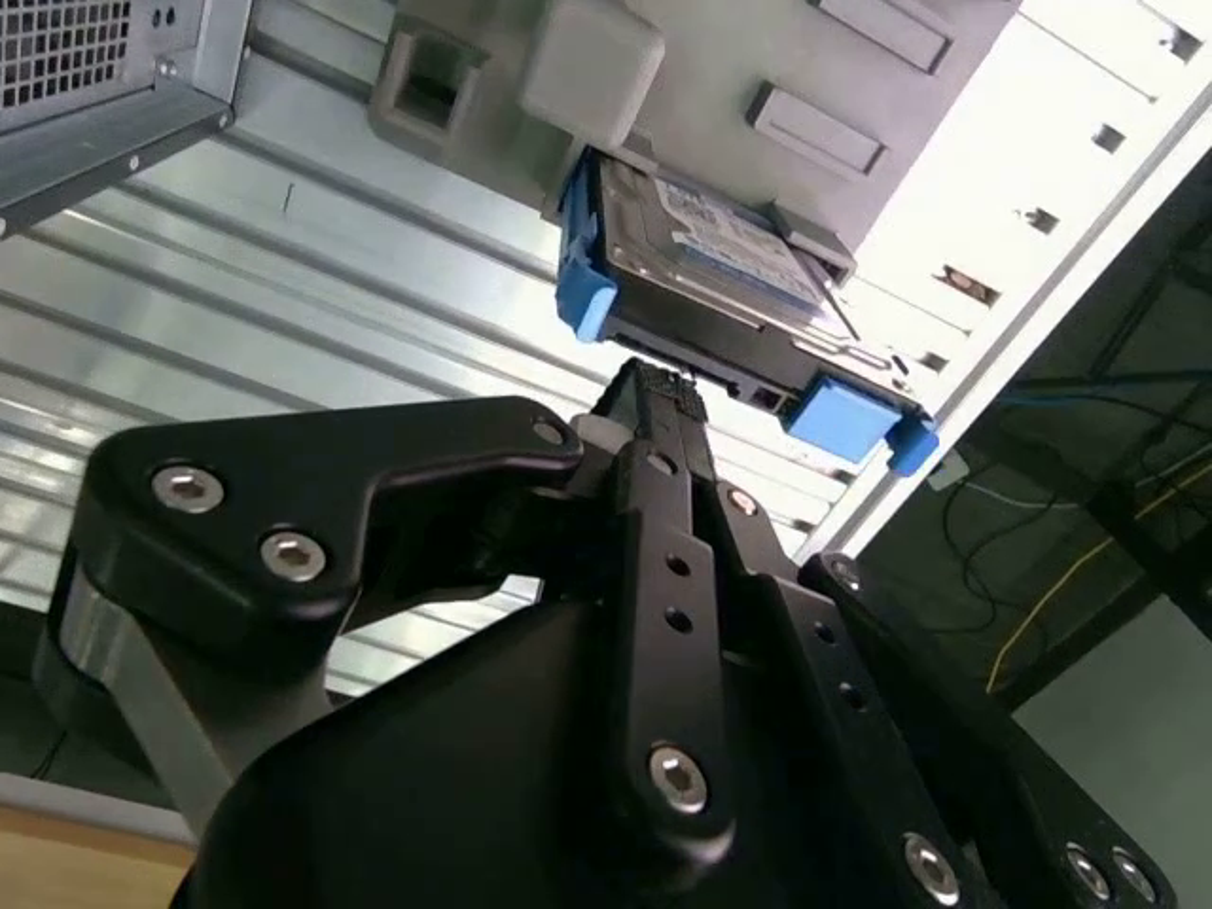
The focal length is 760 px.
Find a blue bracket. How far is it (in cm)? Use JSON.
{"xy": [839, 417], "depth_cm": 21.2}
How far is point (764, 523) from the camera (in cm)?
12.5
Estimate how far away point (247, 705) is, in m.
0.067
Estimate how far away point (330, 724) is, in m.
0.063
